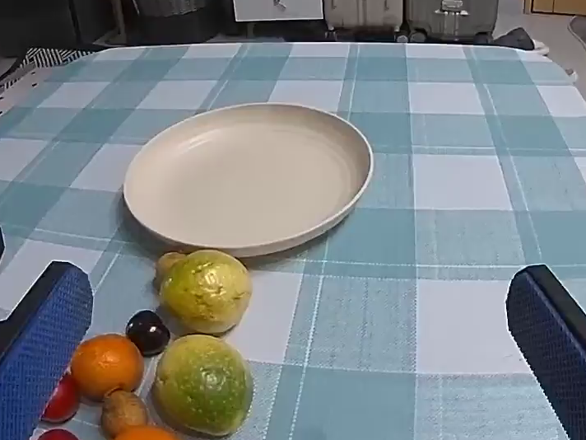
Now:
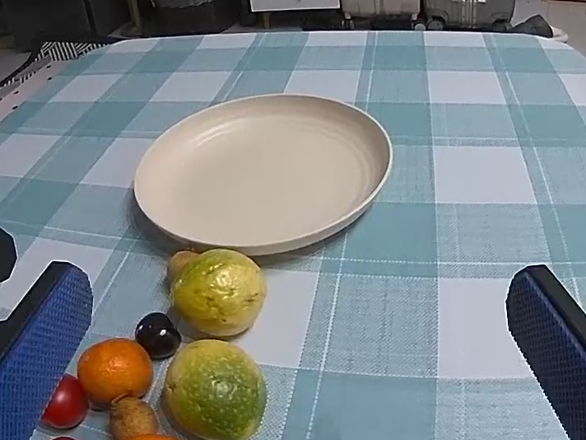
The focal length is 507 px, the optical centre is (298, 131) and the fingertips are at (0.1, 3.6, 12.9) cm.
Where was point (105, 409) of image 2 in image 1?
[97, 402]
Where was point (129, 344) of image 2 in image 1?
[121, 339]
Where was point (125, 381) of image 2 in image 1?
[117, 374]
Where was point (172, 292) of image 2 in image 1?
[161, 290]
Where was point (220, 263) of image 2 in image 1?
[208, 262]
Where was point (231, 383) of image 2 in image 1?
[220, 375]
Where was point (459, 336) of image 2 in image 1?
[437, 334]
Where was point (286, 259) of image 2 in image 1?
[271, 261]
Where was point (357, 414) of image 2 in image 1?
[340, 407]
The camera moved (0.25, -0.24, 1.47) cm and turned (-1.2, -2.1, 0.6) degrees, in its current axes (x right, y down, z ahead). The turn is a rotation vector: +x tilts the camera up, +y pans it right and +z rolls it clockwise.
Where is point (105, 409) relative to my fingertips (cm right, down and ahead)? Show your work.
Same point in image 1: (97, 402)
Lens distortion: noticeable, but triangulation still works here
Without the rotation = (97, 402) rotated by (1.2, 2.1, -0.6) degrees = (123, 387)
Disparity in y = 387 - 409 = -22 px
Pixels from centre = 387 - 131 = 256 px
Depth = (focal length * move down - pixels from centre * move ahead) / disparity = (507 * (-0.24) - 256 * 1.47) / (-22) = (-121.68 - 376.32) / (-22) = -498 / (-22) = 22.6 cm
Right of the camera: about -10.3 cm
Down from the camera: about 14.7 cm
From the fingertips = (right, down, depth) - fingertips = (-10.3, 14.7, 22.6) - (0.1, 3.6, 12.9) = (-10.4, 11.1, 9.7) cm
Between the fingers? no
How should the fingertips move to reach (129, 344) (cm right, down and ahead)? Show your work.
Same point in image 1: (121, 339)
Lens distortion: too large to triangulate
Depth: about 24.9 cm
Right of the camera: about -9.2 cm
Down from the camera: about 11.6 cm
From the fingertips = (right, down, depth) - fingertips = (-9.2, 11.6, 24.9) - (0.1, 3.6, 12.9) = (-9.3, 8.0, 12.0) cm
Between the fingers? no
